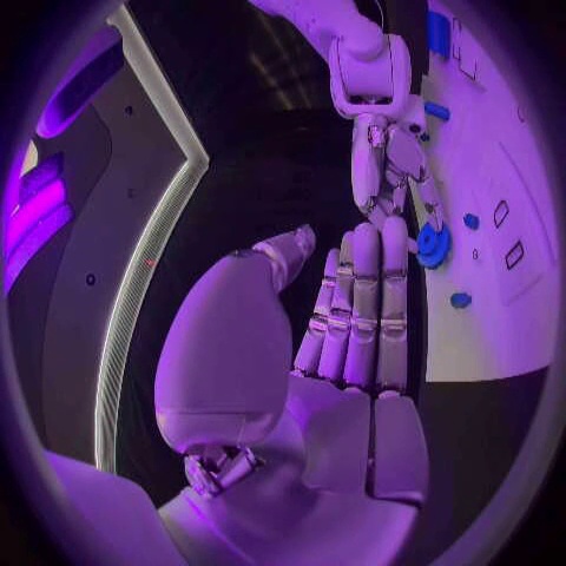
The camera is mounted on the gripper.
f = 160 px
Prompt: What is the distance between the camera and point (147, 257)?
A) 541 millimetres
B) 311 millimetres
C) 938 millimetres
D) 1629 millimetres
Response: C

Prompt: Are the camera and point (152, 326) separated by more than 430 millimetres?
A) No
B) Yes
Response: B

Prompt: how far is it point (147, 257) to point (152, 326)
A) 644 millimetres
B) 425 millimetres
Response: B

